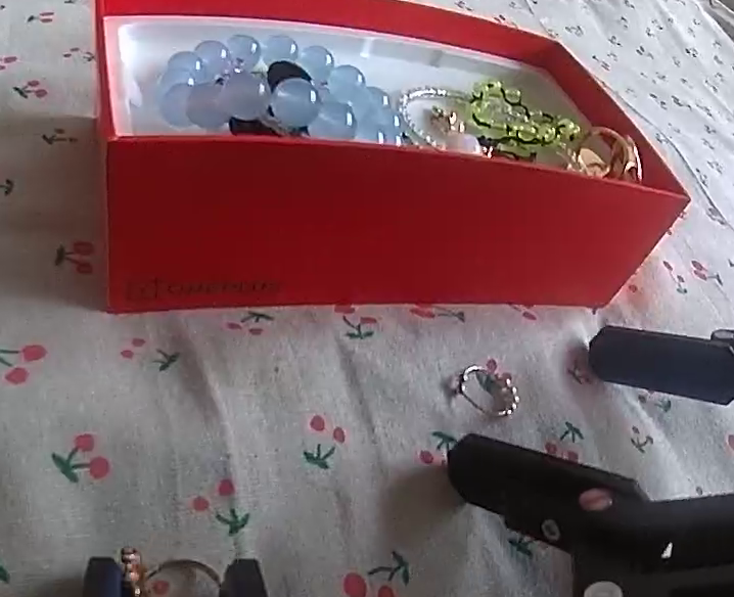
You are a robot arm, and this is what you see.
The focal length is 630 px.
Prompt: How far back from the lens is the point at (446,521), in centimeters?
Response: 14.3 cm, roughly.

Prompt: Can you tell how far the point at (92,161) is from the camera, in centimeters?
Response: Somewhere near 18.3 cm.

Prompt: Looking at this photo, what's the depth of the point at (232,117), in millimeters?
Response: Roughly 142 mm.

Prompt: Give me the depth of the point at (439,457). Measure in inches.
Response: It's 6.1 in away.

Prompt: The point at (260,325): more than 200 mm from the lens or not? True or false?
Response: false

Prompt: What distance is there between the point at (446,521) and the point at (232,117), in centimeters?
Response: Somewhere around 10.7 cm.

